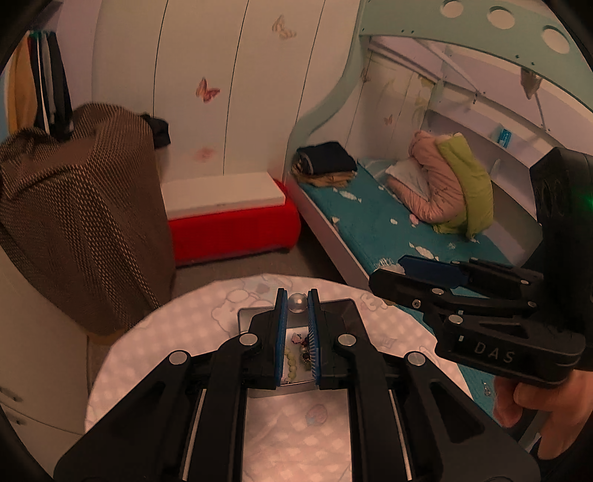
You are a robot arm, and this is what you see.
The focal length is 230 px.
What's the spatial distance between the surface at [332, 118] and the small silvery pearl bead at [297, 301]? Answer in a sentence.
A string stretched from the surface at [332, 118] to the small silvery pearl bead at [297, 301] would measure 137.5 centimeters.
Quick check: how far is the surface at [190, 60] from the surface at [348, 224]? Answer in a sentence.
The estimated distance from the surface at [348, 224] to the surface at [190, 60] is 109.7 centimeters.
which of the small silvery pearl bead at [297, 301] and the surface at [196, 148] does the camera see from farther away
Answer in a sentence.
In terms of distance to the camera, between the small silvery pearl bead at [297, 301] and the surface at [196, 148] the larger belongs to the surface at [196, 148].
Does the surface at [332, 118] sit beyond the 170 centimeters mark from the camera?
no
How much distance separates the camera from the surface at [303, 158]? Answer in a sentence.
From where the picture was taken, the surface at [303, 158] is about 116.4 centimeters away.
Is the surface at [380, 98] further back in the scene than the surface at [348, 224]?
yes
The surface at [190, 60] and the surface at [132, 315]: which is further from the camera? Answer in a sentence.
Of the two, the surface at [190, 60] and the surface at [132, 315], the farther is the surface at [190, 60].
